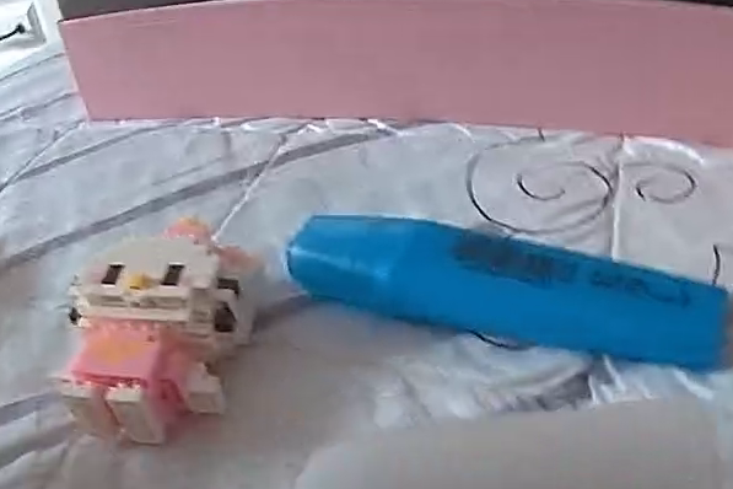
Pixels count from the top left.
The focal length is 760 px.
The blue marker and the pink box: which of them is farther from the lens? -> pink box
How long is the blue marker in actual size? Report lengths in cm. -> 10.3
